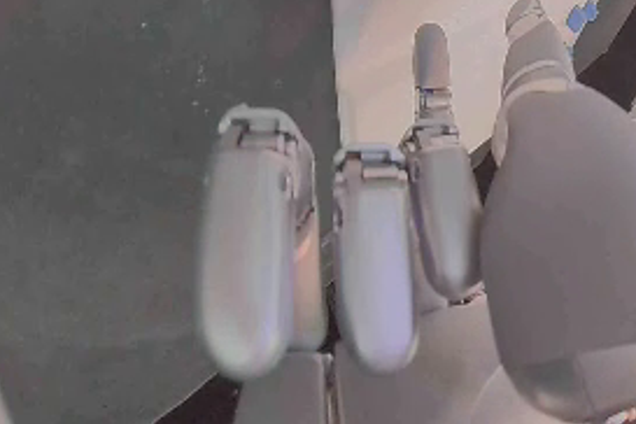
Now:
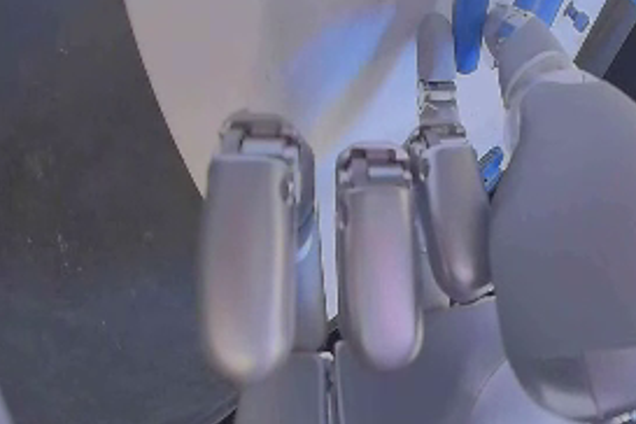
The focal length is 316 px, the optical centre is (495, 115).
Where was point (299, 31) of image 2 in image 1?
out of view
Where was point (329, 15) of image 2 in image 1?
out of view
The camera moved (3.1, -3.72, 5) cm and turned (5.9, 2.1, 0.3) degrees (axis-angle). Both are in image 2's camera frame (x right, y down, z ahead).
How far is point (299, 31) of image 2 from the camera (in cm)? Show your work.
Same point in image 1: out of view, so can't triangulate
Estimated depth ≈ 9.0 cm
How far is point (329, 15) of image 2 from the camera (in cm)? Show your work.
Same point in image 1: out of view, so can't triangulate
Estimated depth ≈ 9.6 cm
